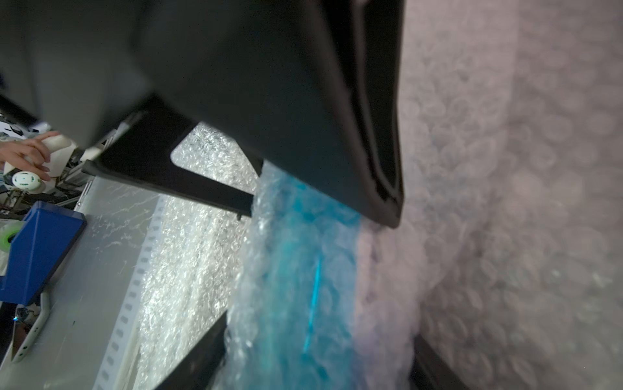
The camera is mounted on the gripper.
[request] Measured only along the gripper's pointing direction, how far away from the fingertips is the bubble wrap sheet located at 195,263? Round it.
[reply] 8 cm
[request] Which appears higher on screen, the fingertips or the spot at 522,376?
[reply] the fingertips
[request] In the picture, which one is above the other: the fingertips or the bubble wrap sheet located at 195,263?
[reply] the bubble wrap sheet located at 195,263
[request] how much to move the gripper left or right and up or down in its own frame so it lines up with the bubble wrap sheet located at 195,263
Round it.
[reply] left: 10 cm, down: 5 cm
